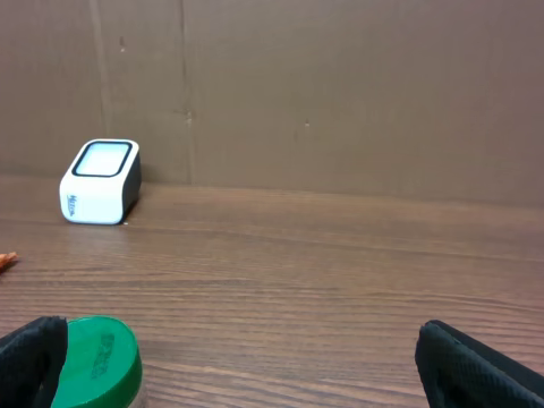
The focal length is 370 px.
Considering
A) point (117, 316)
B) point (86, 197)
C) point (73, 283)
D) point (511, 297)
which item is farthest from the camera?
point (86, 197)

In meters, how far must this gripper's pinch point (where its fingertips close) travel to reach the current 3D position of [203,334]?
0.257

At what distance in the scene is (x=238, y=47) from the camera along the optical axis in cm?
54.1

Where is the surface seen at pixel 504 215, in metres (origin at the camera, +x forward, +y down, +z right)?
(0.582, 0.018, 0.351)

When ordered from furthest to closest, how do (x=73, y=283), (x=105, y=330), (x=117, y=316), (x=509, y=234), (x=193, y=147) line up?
(x=193, y=147)
(x=509, y=234)
(x=73, y=283)
(x=117, y=316)
(x=105, y=330)

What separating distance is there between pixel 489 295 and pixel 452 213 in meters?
0.198

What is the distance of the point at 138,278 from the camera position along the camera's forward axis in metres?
0.397

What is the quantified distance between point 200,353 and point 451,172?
0.492 meters

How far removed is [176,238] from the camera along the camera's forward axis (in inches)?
18.69

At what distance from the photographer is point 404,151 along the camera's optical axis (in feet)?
1.961

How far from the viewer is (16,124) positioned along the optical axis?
0.613 m

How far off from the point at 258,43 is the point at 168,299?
383mm

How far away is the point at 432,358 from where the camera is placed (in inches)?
3.58

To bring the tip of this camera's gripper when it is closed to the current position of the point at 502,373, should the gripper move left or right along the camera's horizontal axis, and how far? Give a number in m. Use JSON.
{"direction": "right", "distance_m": 0.049}

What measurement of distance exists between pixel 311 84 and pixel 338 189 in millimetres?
181

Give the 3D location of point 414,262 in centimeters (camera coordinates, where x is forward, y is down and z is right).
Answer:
(45.6, 7.0, 17.0)

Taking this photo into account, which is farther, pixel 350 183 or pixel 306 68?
pixel 350 183

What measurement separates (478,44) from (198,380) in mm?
553

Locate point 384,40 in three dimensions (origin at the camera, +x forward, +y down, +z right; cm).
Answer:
(53.0, -23.1, 15.8)

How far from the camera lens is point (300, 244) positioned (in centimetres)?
47.9

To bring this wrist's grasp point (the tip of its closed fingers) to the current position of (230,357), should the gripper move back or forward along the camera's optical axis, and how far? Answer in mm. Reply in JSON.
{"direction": "forward", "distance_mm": 215}

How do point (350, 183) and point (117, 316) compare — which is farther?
point (350, 183)

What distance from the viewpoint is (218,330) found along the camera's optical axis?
0.336 meters

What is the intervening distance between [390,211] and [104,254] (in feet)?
1.358

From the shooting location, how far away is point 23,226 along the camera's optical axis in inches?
19.06

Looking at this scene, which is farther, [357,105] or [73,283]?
[357,105]

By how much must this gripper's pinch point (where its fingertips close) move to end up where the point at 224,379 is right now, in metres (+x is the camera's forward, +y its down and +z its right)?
(0.197, 0.105, -0.030)
